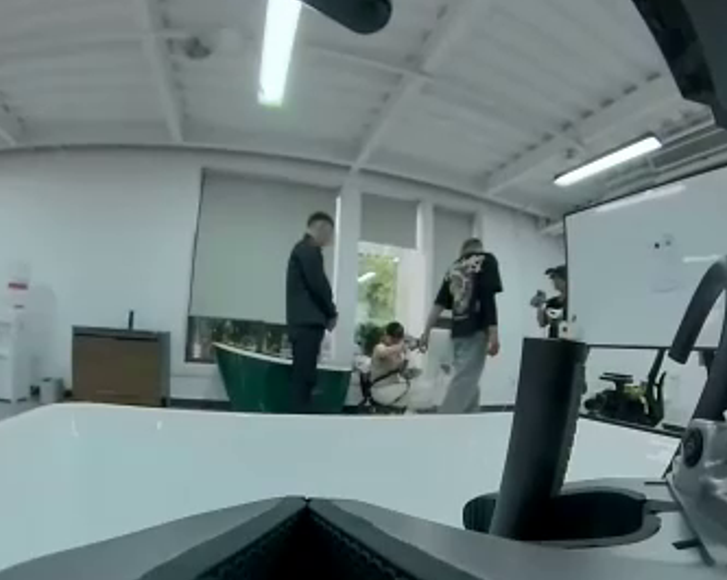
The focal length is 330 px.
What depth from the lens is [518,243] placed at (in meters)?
4.545

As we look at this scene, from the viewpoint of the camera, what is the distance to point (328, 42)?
2150mm

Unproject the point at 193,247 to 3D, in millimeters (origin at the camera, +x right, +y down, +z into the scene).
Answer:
(-1696, -472, 3055)

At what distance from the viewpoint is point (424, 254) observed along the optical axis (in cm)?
401.3

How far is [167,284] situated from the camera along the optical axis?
289.8 centimetres

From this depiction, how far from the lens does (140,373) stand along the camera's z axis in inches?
87.45

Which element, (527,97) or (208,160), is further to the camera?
(208,160)

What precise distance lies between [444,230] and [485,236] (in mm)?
590

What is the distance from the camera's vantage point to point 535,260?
4.643m

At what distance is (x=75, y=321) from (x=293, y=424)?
313.4 cm

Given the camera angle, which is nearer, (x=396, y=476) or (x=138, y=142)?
(x=396, y=476)

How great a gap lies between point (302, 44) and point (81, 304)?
2974 mm

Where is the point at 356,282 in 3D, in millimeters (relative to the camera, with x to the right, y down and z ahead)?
(-69, -85, 3627)

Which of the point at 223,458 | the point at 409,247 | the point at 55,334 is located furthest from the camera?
the point at 409,247

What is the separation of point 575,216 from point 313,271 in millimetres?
1818

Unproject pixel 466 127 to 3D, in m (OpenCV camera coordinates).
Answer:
(1.022, -1.589, 3.141)

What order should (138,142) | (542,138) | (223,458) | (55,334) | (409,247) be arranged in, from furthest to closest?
1. (409,247)
2. (542,138)
3. (138,142)
4. (55,334)
5. (223,458)

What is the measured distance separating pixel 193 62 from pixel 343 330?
2831 mm

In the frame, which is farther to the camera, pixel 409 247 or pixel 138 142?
pixel 409 247

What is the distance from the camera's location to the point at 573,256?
213.0 centimetres

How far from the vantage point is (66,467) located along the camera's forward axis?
1.072 feet

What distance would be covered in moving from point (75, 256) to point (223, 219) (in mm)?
1582

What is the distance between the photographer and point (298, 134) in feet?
10.710
